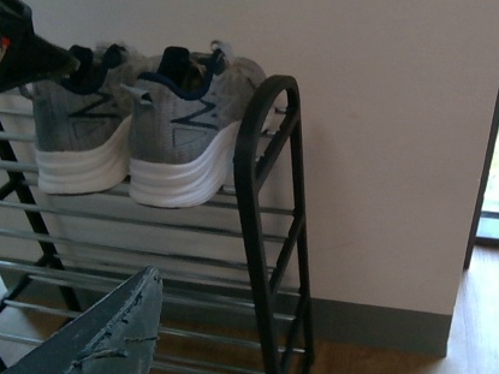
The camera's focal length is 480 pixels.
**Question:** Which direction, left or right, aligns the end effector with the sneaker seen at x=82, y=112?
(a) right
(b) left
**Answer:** b

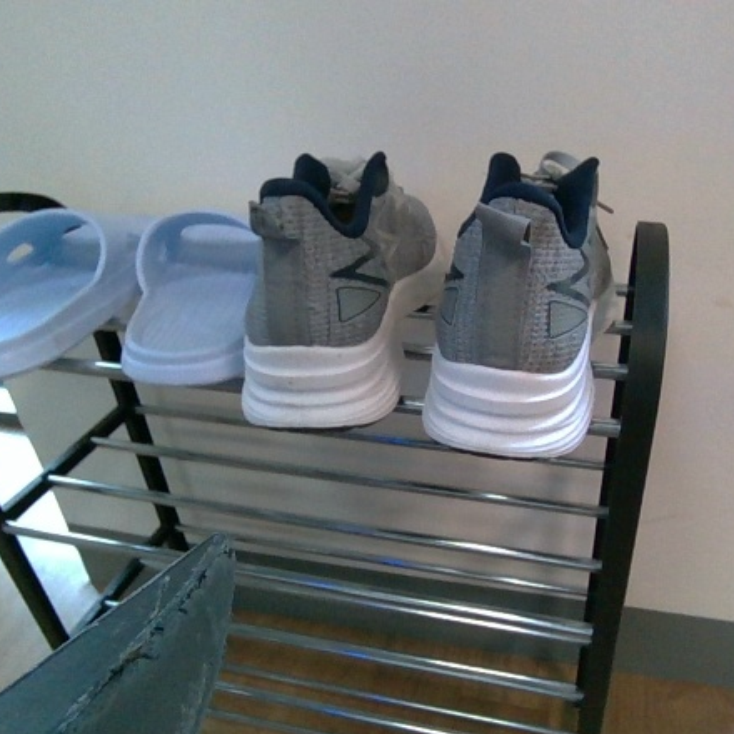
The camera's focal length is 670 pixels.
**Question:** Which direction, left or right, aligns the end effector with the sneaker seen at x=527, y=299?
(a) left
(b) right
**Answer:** b

